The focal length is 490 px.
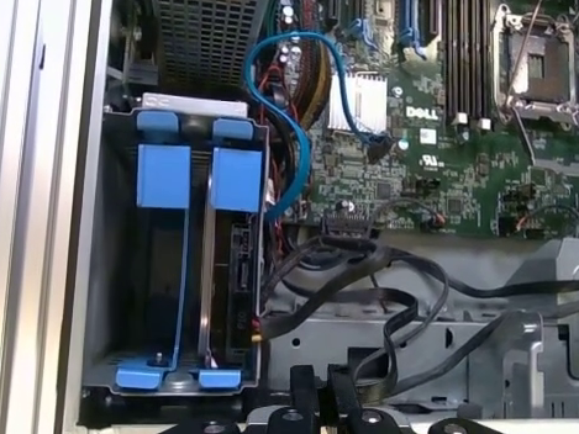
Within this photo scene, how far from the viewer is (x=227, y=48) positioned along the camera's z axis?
0.883ft

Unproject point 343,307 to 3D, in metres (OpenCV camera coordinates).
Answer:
(0.032, 0.055, 0.293)

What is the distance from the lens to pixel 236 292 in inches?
8.10

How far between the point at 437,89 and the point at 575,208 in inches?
5.90

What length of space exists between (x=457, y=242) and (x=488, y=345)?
13.6cm

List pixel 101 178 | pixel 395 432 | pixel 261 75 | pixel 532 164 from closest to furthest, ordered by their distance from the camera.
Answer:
pixel 395 432
pixel 101 178
pixel 261 75
pixel 532 164

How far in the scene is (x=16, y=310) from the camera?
1.065ft

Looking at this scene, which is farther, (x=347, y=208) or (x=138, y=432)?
(x=347, y=208)

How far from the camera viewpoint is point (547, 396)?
0.285m

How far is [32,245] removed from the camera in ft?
1.096

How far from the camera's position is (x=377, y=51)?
379 millimetres

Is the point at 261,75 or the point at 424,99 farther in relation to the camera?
the point at 424,99

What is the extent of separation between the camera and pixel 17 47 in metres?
0.353

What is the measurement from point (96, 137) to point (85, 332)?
0.244ft

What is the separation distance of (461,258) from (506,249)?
41mm

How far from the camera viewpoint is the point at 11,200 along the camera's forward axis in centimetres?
33.5

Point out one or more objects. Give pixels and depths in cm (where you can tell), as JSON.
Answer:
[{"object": "loose black wires", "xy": [401, 297]}, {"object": "disk", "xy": [216, 268], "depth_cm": 20.6}]

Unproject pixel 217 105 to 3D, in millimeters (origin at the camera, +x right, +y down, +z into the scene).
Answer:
(-31, -48, 210)
